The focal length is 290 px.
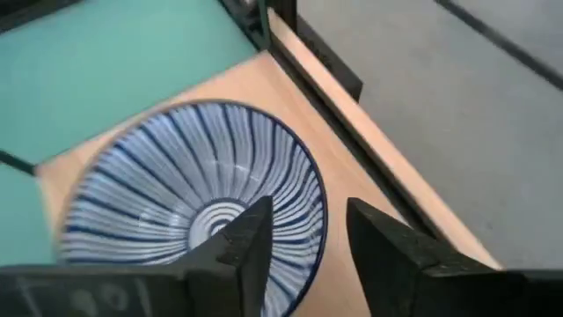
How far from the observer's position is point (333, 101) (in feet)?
0.702

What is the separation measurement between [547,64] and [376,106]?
0.813m

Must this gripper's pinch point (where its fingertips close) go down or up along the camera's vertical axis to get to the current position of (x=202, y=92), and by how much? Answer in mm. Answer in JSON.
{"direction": "up", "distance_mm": 72}

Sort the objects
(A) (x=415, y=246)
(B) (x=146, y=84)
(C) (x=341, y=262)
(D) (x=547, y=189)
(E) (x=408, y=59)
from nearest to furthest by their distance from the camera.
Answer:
(A) (x=415, y=246)
(C) (x=341, y=262)
(B) (x=146, y=84)
(D) (x=547, y=189)
(E) (x=408, y=59)

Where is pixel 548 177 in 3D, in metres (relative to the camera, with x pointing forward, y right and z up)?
(1.080, 1.001, -0.065)

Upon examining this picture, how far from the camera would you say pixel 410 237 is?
7.2 centimetres

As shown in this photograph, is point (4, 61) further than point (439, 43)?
No

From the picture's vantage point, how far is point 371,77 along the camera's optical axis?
1334mm

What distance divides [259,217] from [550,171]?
143.5 cm

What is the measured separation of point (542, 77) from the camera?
1266 millimetres

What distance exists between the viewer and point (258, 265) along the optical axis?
0.076 meters

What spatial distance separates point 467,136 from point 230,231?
4.395ft

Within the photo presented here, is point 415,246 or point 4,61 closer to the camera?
point 415,246

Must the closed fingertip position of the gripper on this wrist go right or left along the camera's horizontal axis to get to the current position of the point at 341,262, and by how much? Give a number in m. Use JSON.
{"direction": "right", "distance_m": 0.022}

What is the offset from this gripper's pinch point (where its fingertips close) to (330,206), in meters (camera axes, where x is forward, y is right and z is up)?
(0.072, 0.018, -0.011)

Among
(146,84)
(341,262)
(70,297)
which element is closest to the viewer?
(70,297)

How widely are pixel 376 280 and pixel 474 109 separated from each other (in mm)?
1409

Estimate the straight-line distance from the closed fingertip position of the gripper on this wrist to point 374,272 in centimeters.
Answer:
3.5

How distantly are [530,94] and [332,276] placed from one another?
1529mm

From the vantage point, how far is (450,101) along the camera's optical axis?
4.088 feet

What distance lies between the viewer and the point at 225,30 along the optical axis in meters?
0.317

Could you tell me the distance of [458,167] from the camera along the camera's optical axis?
3.670 ft

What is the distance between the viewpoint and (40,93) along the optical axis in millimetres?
297

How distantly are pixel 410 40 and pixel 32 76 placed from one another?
150.2 cm

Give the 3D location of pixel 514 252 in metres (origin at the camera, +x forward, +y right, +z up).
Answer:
(0.979, 0.789, -0.317)

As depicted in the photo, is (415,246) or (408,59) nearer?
(415,246)

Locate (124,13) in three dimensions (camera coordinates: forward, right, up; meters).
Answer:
(0.341, -0.193, 0.176)
